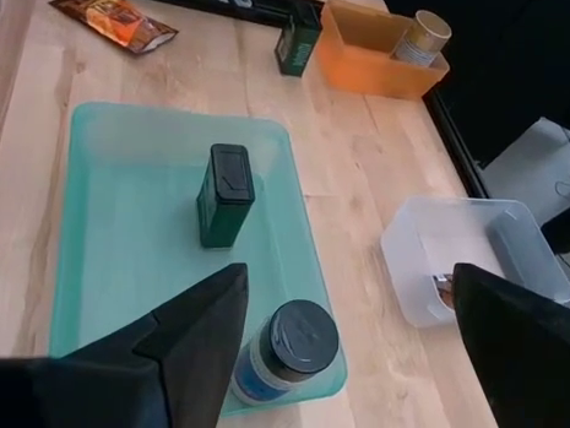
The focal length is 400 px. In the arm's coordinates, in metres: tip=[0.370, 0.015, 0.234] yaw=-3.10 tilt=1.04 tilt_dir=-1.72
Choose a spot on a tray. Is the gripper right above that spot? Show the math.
Tray: at (101, 269)
Where the gripper would land: (223, 421)
Gap right in the image ≈ -0.114 m
Gap up in the image ≈ 0.103 m
Image right, in the arm's axes = (cos(yaw), sin(yaw)) = (cos(-3.10), sin(-3.10)) = (-0.999, -0.042)
Image up, in the arm's axes = (-sin(yaw), cos(yaw)) = (0.042, -0.999)
Move = gap right × image right + gap up × image up = -0.114 × (-0.999, -0.042) + 0.103 × (0.042, -0.999) = (0.118, -0.098) m
Goal = tip + move = (0.370, 0.015) + (0.118, -0.098) = (0.488, -0.083) m
Length of the move = √(0.118² + (-0.098)²) = 0.153 m
Lined up (within 0.02 m)? 0.153 ≥ 0.02, so no
